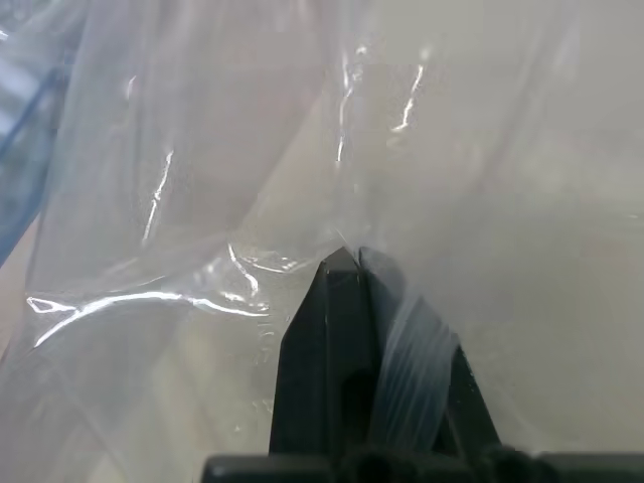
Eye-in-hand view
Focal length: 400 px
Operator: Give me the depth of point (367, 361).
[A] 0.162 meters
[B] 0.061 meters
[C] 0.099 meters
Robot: [B]
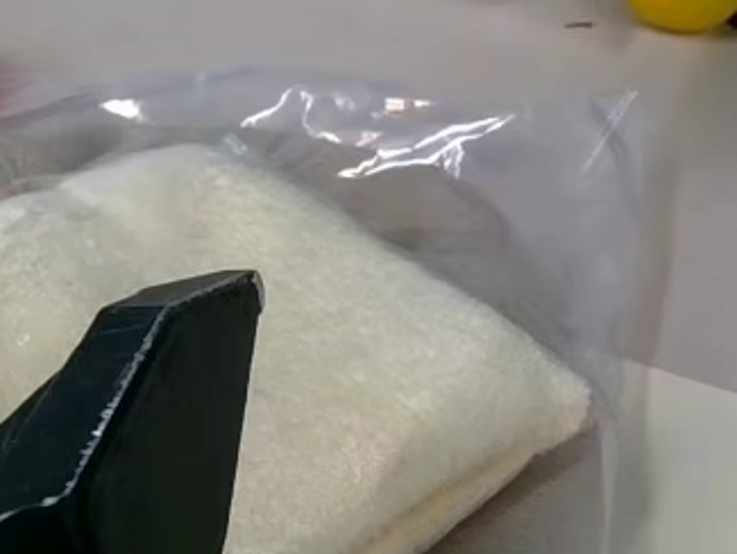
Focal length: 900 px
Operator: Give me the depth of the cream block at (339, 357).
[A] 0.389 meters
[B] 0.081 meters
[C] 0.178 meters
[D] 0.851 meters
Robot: [C]
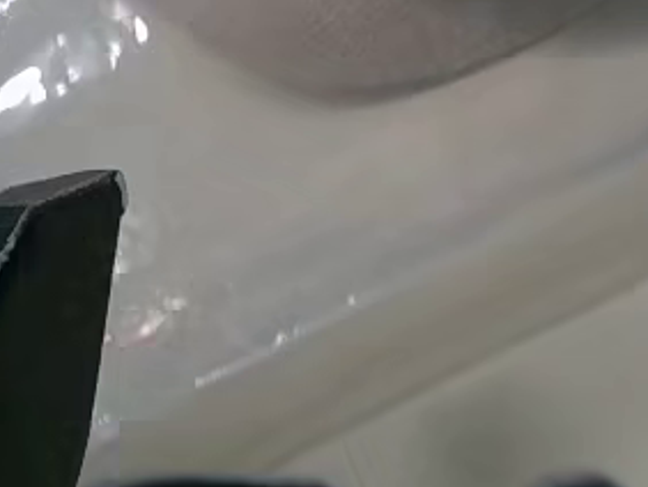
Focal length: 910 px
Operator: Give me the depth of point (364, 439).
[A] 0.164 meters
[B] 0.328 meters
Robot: [A]
